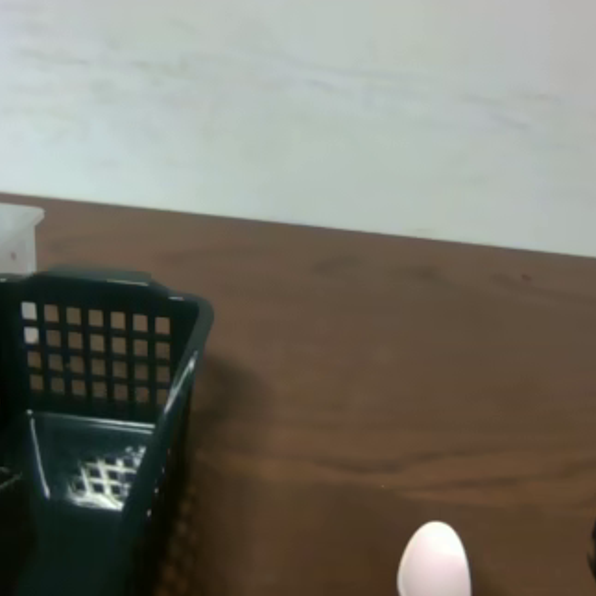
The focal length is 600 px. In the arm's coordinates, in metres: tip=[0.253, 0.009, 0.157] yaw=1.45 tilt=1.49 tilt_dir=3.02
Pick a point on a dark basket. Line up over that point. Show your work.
Dark basket: pixel (93, 382)
Going straight down, the gripper lands: below the picture
Error right in the picture ≈ -0.120 m
Error up in the picture ≈ 0.213 m
Picture right, in the arm's axes = (cos(yaw), sin(yaw)) = (cos(1.45), sin(1.45)) = (0.121, 0.993)
Picture up, in the arm's axes = (-sin(yaw), cos(yaw)) = (-0.993, 0.121)
Move = error right · picture right + error up · picture up = -0.120 · (0.121, 0.993) + 0.213 · (-0.993, 0.121) = (-0.226, -0.093) m
Target = tip + move = (0.253, 0.009) + (-0.226, -0.093) = (0.027, -0.084) m
Length of the move = √((-0.226)² + (-0.093)²) = 0.244 m
Lined up to begin with (within 0.02 m)? 0.244 ≥ 0.02, so no
